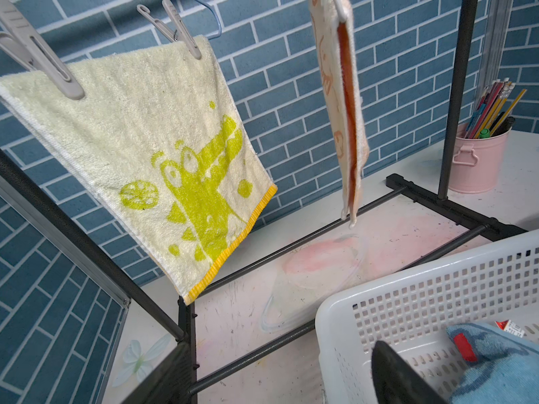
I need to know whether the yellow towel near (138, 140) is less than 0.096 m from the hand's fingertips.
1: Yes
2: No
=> 2
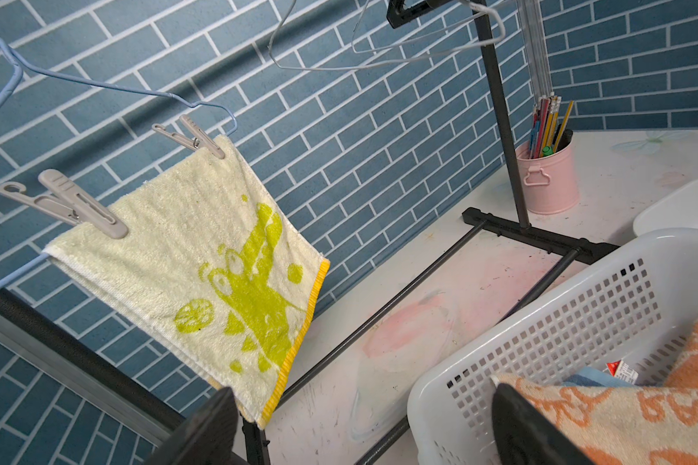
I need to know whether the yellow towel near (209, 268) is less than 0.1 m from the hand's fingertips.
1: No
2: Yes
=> 1
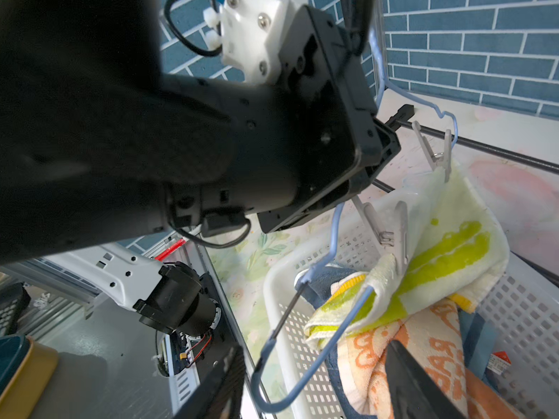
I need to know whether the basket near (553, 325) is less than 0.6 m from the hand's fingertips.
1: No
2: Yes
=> 2
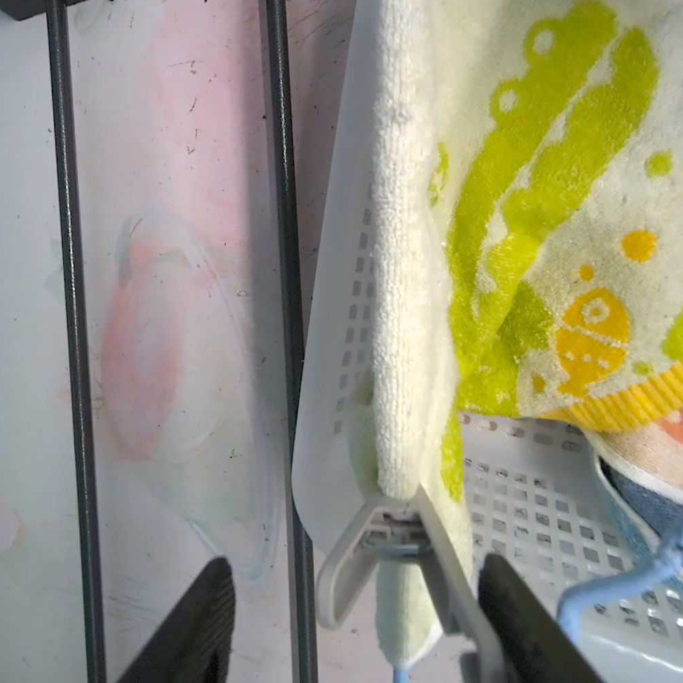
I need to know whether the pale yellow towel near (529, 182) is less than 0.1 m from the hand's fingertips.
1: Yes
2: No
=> 2
